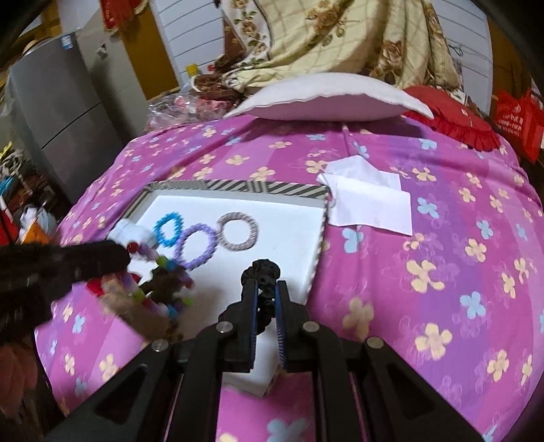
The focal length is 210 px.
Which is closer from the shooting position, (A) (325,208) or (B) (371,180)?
(A) (325,208)

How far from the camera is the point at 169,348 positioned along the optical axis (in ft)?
0.210

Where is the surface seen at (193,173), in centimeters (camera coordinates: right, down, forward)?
(-14.5, -12.6, 41.2)

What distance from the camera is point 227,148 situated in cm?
45.1

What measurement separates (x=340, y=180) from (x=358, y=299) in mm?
155

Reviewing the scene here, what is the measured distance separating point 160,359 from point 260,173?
33.0 centimetres

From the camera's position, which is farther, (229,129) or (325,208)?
(229,129)

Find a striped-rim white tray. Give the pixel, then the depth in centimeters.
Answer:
(238, 187), 29.1 centimeters

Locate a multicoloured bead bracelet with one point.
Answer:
(163, 272)

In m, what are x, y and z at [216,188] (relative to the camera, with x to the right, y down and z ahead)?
(-0.070, -0.067, 0.308)

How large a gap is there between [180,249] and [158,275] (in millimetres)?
54

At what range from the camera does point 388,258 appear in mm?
199

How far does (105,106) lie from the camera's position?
1087mm

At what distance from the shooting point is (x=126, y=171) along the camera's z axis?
552 mm

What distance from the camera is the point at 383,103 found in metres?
0.288

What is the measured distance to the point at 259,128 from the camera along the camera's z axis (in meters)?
0.479

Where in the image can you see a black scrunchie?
(261,272)

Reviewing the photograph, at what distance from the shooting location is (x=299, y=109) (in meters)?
0.365

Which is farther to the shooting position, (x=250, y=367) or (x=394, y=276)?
(x=394, y=276)

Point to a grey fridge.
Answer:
(57,112)

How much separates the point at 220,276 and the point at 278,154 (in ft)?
0.857
